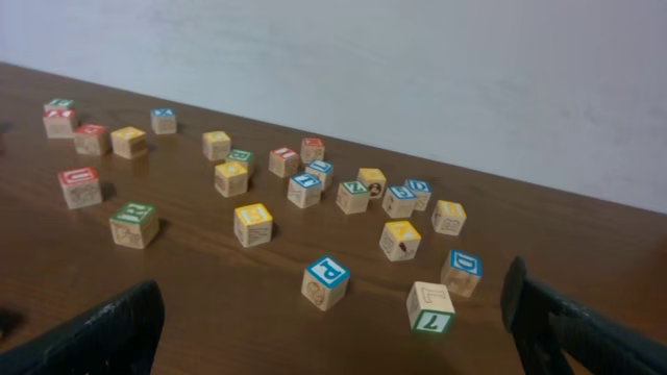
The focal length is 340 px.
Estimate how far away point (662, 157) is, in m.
0.57
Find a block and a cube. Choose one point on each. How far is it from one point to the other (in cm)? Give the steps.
Block: pixel (325, 275), depth ≈ 29.5 cm
Cube: pixel (431, 313), depth ≈ 28.5 cm
Offset in the image plane ≈ 9.5 cm
Depth offset = 29.5 − 28.5 = 1.0 cm
Straight-line distance = √(offset in the image plane² + depth offset²) = √(9.5² + 1.0²) = 9.6 cm
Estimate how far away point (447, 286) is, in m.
0.34
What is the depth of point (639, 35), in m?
0.49
